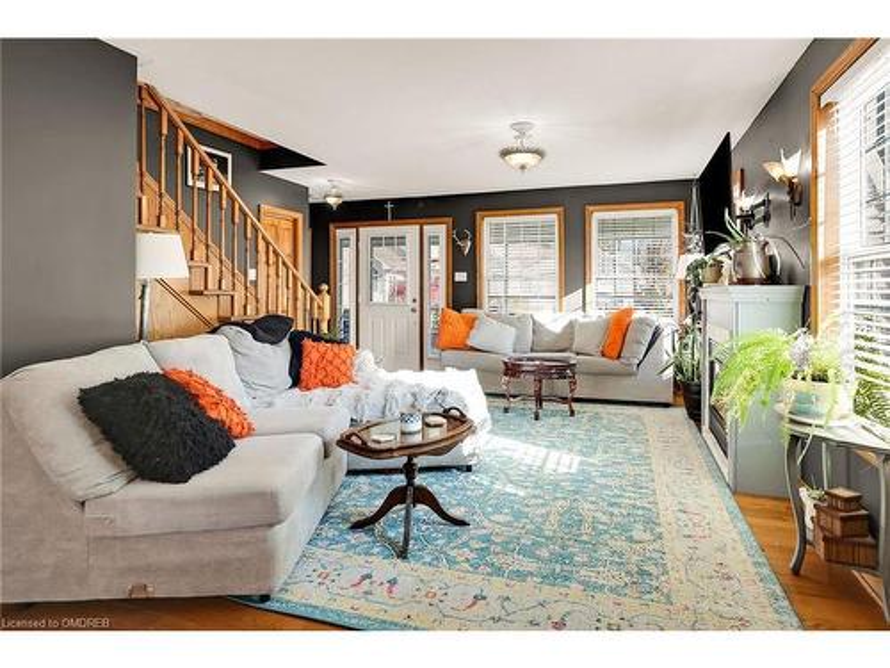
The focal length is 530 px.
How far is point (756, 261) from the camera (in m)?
3.268
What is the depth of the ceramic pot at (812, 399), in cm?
210.9
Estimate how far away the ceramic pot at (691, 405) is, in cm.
472.5
